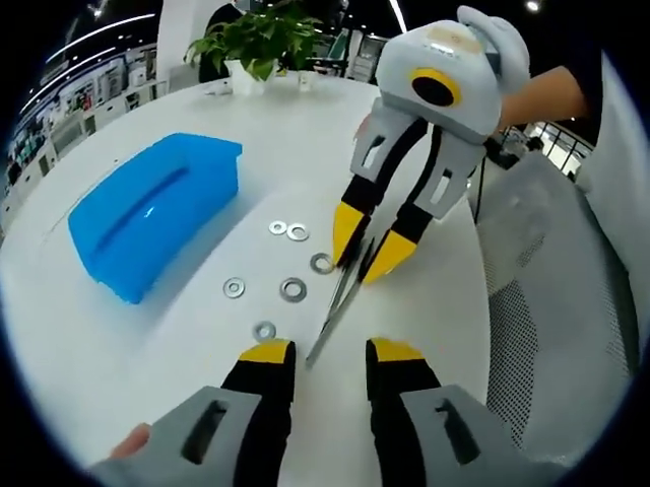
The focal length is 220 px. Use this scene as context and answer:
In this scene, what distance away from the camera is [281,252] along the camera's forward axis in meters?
0.168

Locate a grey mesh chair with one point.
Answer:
[538,305]

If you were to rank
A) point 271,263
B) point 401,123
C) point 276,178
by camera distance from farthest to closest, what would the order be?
point 276,178
point 271,263
point 401,123

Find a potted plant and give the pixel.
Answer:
(259,42)

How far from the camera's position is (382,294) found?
0.157 metres

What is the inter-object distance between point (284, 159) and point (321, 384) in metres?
0.255

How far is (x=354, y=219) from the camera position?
0.148 metres

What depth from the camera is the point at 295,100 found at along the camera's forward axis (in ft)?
1.661

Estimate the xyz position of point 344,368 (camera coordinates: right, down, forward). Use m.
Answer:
(0.010, 0.078, 0.117)

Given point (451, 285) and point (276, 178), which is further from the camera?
point (276, 178)

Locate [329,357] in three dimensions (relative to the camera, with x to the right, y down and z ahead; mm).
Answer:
(1, 71, 121)

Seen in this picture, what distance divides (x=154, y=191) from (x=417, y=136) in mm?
271

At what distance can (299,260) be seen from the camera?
0.545 feet

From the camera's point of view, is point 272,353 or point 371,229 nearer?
point 272,353

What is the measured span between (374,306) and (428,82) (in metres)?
0.146

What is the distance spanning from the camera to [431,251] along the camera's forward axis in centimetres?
19.9

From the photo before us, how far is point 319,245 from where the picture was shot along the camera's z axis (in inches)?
7.05

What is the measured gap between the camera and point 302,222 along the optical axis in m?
0.193

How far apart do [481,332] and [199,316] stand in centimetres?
22.9
